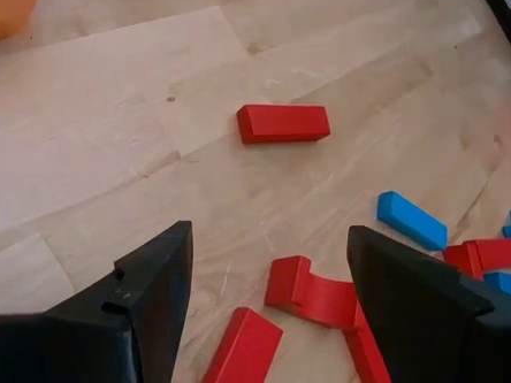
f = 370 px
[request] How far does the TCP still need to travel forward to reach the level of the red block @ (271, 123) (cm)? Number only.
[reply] 17.0
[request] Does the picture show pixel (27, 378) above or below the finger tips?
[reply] Below
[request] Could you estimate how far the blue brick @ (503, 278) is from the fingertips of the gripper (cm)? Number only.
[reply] 34.0
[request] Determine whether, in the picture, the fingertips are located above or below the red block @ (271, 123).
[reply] Below
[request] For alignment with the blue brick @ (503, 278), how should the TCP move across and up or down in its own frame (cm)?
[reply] right 23.5 / down 14.9
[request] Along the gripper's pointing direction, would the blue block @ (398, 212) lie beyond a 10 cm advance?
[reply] Yes
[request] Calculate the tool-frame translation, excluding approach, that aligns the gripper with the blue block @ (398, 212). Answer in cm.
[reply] right 12.5 / down 7.8
